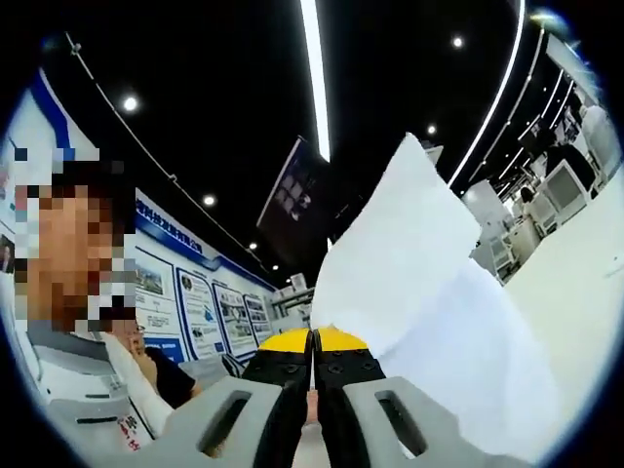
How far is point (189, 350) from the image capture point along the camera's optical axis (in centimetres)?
146.2

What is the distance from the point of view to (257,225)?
116.8 cm

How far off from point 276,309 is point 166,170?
4212 mm

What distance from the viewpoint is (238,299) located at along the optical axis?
3.206m

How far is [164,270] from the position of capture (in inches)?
64.75

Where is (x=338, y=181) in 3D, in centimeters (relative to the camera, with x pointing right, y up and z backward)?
(9.6, 20.1, -72.8)

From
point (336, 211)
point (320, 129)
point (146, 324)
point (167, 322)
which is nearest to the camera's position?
point (336, 211)

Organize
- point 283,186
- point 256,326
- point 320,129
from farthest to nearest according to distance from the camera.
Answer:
point 256,326
point 320,129
point 283,186

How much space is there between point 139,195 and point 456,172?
222.31 inches

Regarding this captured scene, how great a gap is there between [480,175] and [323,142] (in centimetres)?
588.7

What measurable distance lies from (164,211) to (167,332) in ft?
4.689

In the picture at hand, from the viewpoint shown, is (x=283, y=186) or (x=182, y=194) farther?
(x=182, y=194)

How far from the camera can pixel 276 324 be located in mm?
4337

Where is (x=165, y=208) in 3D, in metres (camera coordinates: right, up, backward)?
(-1.812, 0.353, -2.040)

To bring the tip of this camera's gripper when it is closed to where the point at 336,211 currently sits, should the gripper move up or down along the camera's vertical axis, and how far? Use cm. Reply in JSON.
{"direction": "up", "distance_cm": 15.4}

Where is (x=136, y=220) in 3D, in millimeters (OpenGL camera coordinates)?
(-1665, 151, -1414)

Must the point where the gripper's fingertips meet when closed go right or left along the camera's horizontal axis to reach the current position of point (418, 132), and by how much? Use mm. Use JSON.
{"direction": "right", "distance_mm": 1703}

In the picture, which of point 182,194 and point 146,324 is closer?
point 146,324

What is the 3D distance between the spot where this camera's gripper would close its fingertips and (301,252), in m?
0.868

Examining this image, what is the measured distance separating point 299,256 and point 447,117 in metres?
3.407

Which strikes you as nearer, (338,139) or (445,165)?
(338,139)

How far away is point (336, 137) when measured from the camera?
2.518 m

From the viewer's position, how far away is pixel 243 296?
3.443 m

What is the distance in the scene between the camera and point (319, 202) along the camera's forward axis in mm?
817

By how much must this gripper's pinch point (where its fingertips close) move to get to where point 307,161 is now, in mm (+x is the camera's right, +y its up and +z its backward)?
(-31, 354, -648)

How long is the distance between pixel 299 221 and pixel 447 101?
10.400 ft

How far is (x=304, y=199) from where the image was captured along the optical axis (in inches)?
33.88
